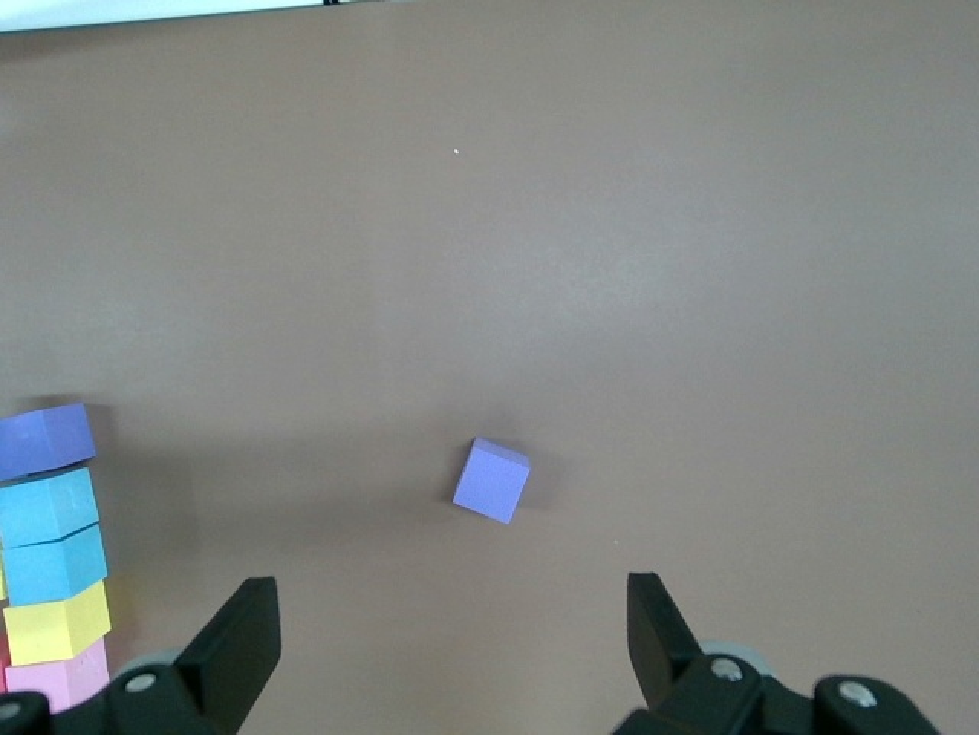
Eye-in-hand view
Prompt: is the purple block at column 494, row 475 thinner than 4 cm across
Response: no

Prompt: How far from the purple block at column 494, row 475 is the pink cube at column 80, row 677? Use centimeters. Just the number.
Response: 49.0

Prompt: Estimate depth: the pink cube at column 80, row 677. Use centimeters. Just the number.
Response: 61.8

